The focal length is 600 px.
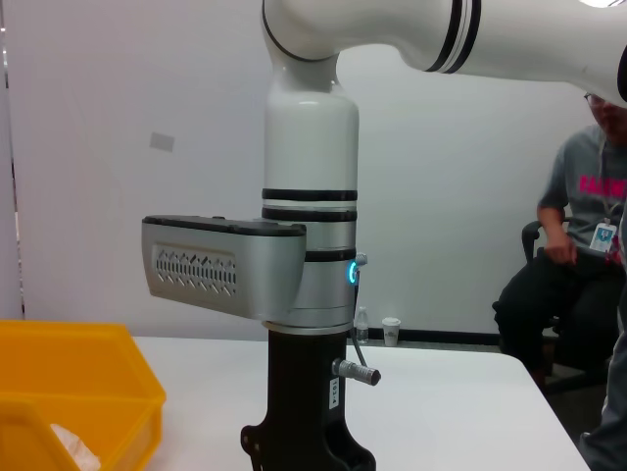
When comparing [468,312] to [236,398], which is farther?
[468,312]

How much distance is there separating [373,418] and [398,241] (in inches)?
84.74

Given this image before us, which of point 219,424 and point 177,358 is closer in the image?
point 219,424

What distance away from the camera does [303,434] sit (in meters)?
0.343

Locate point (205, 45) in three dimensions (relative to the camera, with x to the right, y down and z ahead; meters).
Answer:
(-0.128, -0.242, 0.755)

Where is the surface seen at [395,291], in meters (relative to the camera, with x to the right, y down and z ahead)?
(0.411, 0.253, 2.775)

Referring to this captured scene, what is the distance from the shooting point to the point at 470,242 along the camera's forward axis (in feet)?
8.811

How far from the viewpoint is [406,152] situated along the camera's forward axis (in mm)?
2589

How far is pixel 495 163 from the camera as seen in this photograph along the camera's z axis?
101.64 inches

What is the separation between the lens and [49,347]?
49.1cm

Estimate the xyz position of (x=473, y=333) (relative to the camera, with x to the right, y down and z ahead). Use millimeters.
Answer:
(790, 453, 2841)

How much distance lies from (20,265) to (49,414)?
0.391m

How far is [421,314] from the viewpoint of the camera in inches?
110.08

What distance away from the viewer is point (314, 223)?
33.3 cm

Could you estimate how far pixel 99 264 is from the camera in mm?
820

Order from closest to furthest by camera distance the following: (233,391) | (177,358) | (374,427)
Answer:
(374,427)
(233,391)
(177,358)

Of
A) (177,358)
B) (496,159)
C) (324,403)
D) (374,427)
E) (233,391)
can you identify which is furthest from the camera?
(496,159)

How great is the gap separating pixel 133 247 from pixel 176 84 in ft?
0.738

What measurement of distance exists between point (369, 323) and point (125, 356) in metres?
2.370

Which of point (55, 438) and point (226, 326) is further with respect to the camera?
point (226, 326)

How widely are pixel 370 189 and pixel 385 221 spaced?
0.159 meters

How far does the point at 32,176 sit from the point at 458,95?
2055mm

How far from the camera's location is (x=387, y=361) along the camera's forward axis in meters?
0.727
